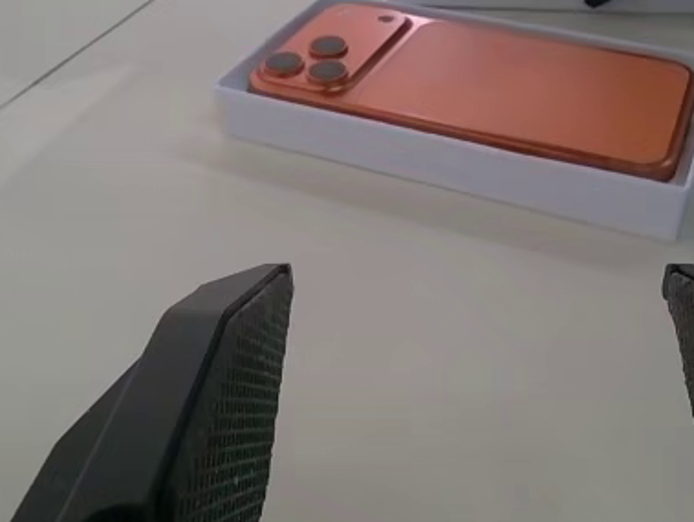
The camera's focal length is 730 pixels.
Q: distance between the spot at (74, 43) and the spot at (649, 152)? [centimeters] 28.5 cm.
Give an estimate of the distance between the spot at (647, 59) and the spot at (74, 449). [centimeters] 26.1 cm.
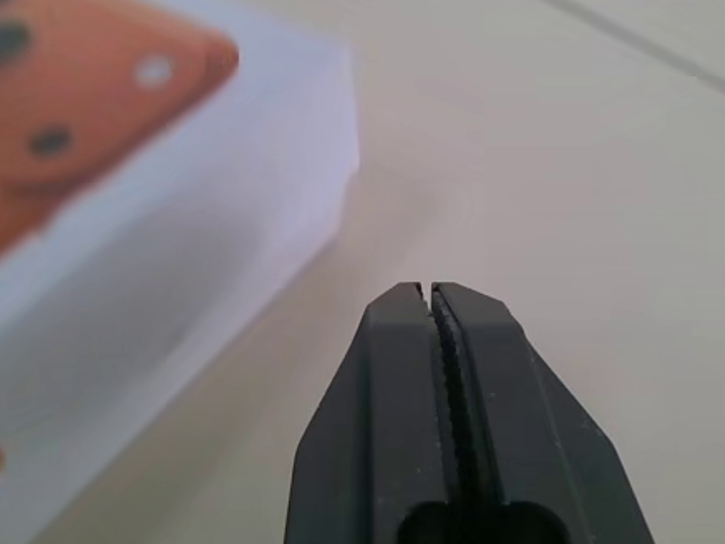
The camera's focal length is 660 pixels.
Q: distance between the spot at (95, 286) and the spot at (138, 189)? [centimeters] 1.7 cm.
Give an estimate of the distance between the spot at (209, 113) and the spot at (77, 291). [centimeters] 3.8 cm.
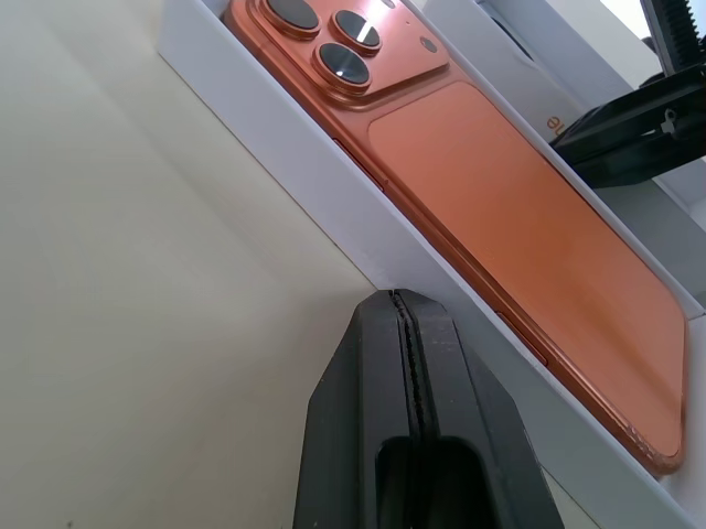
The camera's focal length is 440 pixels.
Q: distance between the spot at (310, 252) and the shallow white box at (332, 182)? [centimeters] 1.9 cm.
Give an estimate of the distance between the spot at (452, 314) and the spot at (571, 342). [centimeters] 2.8 cm.
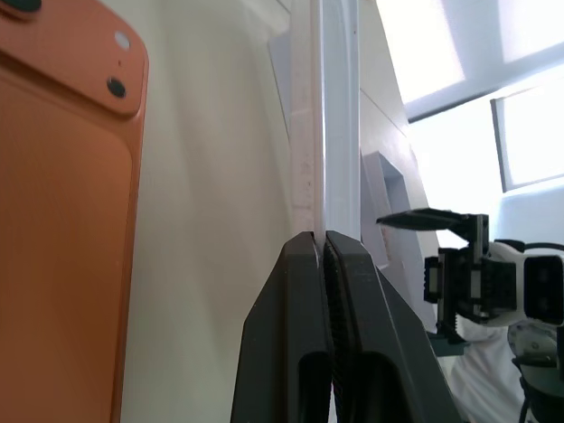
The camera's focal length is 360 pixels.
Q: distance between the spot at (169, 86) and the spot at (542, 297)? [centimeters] 25.0 cm.
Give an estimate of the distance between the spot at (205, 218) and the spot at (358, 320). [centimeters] 12.6 cm.
